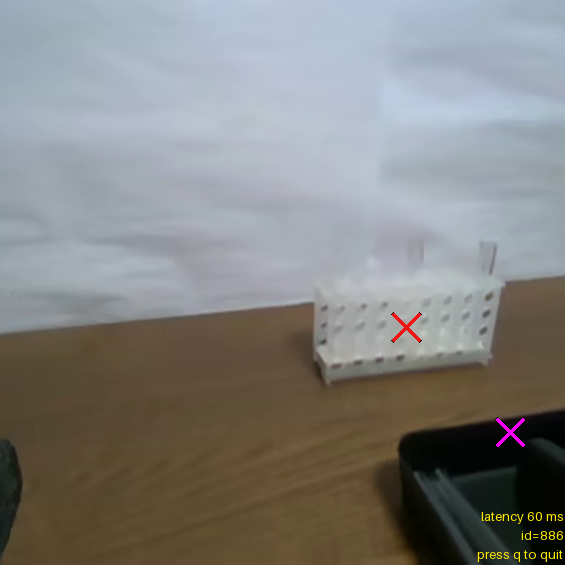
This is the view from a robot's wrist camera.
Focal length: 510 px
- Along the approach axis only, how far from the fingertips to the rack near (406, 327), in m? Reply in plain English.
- 0.356 meters along the approach axis.
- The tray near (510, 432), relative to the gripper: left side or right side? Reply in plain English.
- The tray near (510, 432)? right.
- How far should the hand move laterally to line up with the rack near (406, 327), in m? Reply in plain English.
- Roughly 0.127 meters right for the rack near (406, 327).
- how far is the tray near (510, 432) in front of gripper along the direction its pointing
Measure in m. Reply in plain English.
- 0.221 meters.
